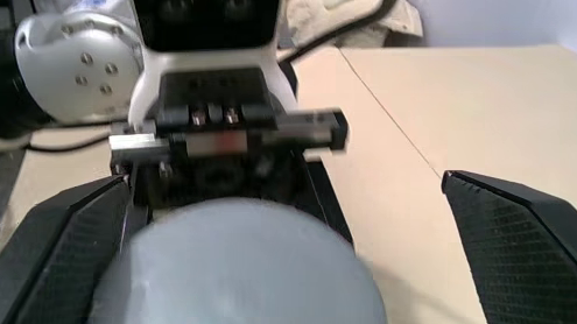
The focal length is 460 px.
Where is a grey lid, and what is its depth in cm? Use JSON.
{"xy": [233, 291], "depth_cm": 7.4}
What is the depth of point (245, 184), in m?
0.142
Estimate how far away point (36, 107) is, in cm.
23.0
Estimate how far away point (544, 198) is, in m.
0.077
